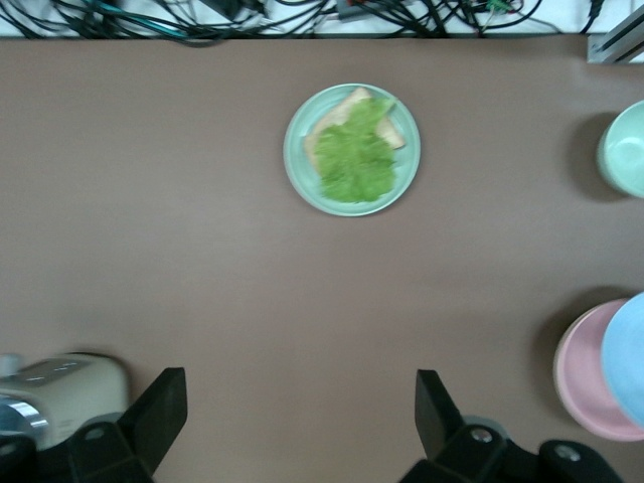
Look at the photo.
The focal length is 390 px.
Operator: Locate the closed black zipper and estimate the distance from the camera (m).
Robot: not in the image
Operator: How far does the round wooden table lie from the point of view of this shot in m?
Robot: can't see any round wooden table
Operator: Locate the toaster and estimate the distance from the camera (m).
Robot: (60, 386), 0.512 m
